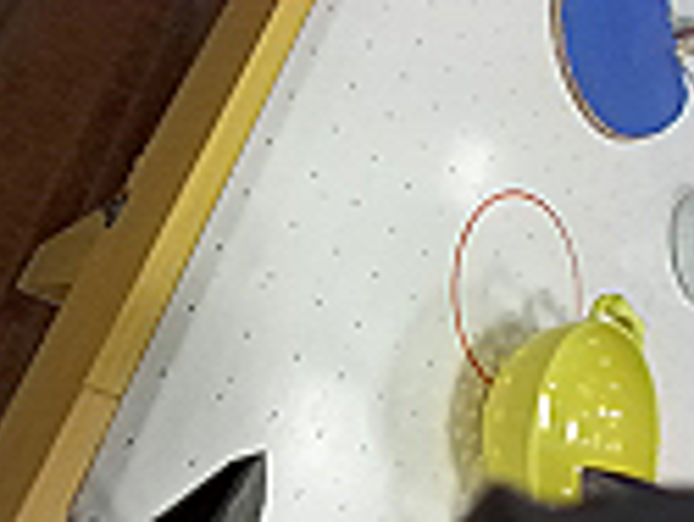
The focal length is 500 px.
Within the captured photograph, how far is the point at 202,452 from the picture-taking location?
0.195 meters

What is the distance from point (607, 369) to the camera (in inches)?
11.88

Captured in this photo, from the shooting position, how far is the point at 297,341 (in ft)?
0.730

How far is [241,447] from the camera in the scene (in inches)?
8.04

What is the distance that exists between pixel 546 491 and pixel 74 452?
261 mm

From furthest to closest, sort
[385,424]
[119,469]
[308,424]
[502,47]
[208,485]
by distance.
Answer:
[502,47] > [385,424] > [308,424] > [119,469] > [208,485]

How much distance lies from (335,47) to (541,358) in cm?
18.0

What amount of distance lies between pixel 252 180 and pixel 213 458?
11.4 cm

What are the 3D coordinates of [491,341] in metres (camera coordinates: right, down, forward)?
(0.085, 0.048, 0.300)

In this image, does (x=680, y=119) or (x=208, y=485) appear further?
(x=680, y=119)

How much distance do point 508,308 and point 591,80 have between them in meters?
0.193

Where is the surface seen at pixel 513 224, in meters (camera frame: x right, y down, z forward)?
(0.104, -0.023, 0.319)

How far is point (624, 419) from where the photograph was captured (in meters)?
0.304

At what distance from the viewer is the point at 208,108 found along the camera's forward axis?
21.9cm

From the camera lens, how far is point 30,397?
0.736ft

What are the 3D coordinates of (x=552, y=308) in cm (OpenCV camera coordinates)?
(13.6, 3.1, 33.8)

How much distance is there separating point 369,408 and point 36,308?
0.778 meters

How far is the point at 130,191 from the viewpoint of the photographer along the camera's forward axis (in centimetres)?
27.5

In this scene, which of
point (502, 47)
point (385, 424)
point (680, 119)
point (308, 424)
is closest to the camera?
point (308, 424)

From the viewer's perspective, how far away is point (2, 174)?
805mm

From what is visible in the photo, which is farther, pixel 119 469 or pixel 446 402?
pixel 446 402

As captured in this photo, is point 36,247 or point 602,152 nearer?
point 602,152

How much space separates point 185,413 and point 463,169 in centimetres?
20.0
